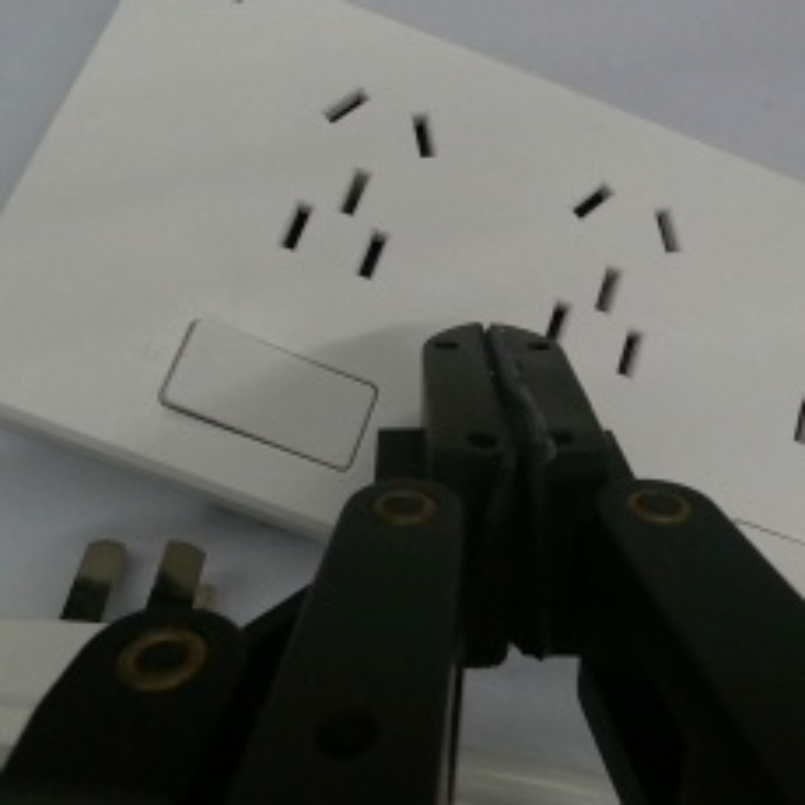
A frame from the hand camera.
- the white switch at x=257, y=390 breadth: 14 mm
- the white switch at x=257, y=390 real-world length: 29 mm
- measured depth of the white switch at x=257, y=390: 112 mm
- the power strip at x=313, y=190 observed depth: 121 mm
